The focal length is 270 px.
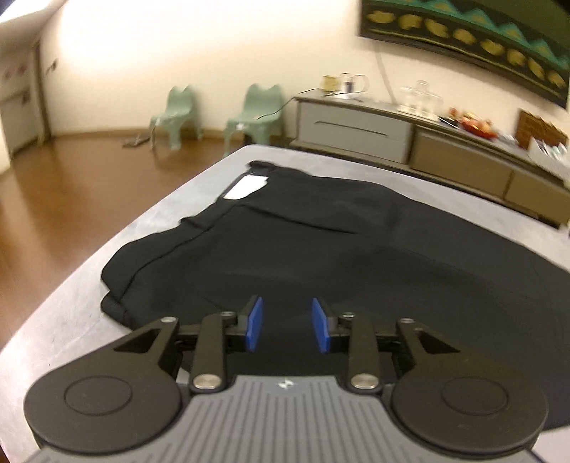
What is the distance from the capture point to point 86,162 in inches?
72.87

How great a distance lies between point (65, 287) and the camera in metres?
0.265

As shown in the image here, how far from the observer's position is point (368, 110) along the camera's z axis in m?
1.172

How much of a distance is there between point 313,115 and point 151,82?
167.3cm

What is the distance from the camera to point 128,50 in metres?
1.694

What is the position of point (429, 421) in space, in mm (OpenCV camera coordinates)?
(32, 41, 42)

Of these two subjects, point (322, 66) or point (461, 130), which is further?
point (322, 66)

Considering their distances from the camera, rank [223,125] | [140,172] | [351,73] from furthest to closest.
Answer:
1. [223,125]
2. [140,172]
3. [351,73]

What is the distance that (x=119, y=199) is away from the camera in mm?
1346

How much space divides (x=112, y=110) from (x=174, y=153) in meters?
1.416

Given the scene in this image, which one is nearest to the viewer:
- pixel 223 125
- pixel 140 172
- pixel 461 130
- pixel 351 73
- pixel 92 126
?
pixel 461 130

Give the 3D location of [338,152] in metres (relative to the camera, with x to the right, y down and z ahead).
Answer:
(0.278, -0.475, 1.372)

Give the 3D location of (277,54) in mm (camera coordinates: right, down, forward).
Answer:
(-67, -1216, 1423)

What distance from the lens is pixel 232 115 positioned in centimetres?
182.8

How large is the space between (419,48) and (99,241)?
199.4 cm

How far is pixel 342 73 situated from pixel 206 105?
110.2cm

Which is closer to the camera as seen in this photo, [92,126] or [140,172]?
[140,172]

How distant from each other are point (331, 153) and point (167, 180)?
0.999 meters

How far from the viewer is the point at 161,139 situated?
208.6cm

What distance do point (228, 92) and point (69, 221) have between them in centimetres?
142.7

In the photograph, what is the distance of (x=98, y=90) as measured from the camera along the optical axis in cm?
212.4

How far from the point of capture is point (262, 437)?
0.144 feet
